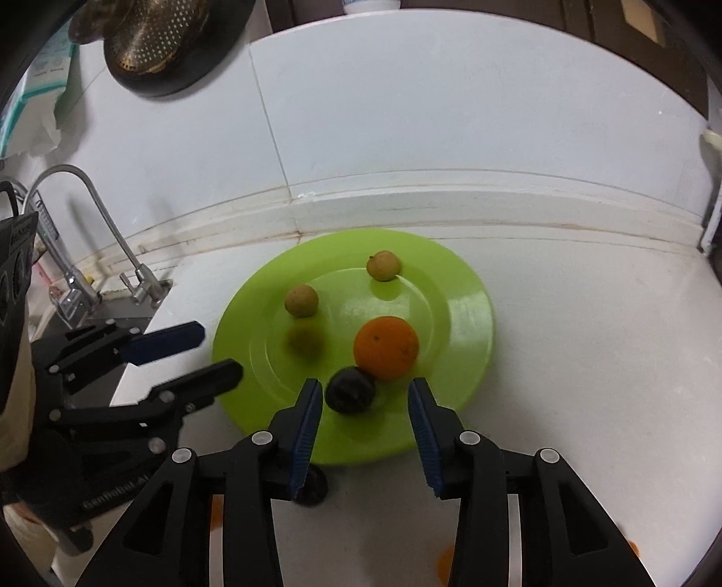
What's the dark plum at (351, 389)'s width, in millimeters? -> 28 mm
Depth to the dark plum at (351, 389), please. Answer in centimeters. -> 15.0 cm
